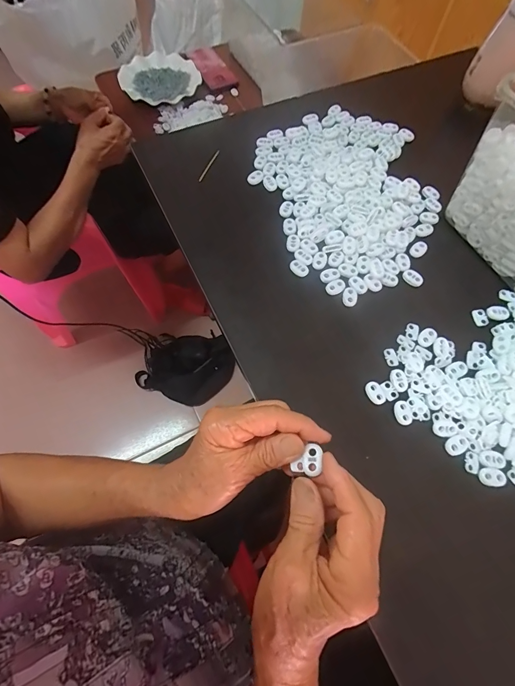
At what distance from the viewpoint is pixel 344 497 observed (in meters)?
0.216

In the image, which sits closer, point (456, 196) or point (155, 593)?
point (155, 593)

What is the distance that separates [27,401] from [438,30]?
256.8 cm

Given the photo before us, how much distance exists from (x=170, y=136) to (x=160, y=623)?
56.2cm

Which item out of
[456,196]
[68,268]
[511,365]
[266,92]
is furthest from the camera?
[68,268]

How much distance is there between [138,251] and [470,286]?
2.508ft

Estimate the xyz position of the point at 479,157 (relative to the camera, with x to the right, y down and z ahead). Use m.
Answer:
(0.225, -0.189, 0.346)

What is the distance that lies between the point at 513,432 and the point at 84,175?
0.796 m

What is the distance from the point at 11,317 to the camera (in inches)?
74.05

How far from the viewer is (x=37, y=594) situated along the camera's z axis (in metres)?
0.224

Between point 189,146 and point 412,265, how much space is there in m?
0.359

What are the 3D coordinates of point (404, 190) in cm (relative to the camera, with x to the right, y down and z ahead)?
(17.8, -18.5, 41.2)

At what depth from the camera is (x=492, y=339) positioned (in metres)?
0.356

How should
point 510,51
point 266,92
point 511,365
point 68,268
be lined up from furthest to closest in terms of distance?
point 68,268
point 266,92
point 510,51
point 511,365

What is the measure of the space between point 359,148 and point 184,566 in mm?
532

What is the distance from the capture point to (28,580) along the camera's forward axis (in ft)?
0.746

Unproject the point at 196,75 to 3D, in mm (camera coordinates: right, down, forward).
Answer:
(-150, -656, 834)

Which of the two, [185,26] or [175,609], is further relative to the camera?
[185,26]

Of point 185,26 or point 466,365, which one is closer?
point 466,365

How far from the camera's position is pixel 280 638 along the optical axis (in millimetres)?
198

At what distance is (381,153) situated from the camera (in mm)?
446

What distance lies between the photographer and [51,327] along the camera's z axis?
109.4 cm

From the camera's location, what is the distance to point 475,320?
366 millimetres
